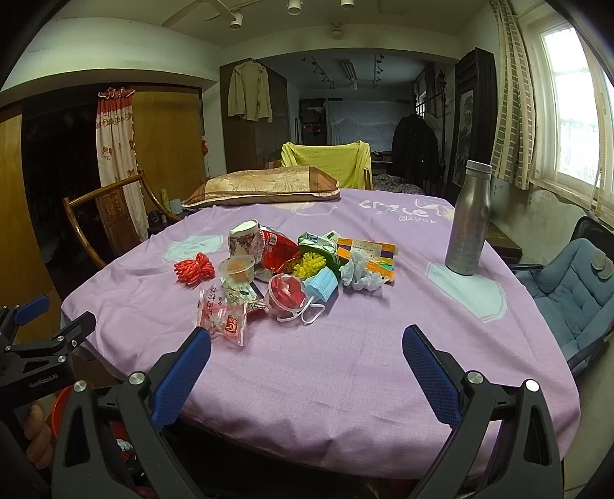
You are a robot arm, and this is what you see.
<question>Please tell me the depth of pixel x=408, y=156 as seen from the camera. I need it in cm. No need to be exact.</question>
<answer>Roughly 223 cm.</answer>
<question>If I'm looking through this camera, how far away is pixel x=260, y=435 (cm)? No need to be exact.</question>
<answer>Its depth is about 17 cm.</answer>
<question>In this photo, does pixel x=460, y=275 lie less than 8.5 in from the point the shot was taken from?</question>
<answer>No</answer>
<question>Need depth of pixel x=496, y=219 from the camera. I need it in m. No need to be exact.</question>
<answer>Roughly 1.34 m from the viewpoint.</answer>
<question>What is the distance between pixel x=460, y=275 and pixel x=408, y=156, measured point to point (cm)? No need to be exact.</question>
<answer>I get 235 cm.</answer>
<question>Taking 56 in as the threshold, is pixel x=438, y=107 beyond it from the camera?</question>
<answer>Yes</answer>
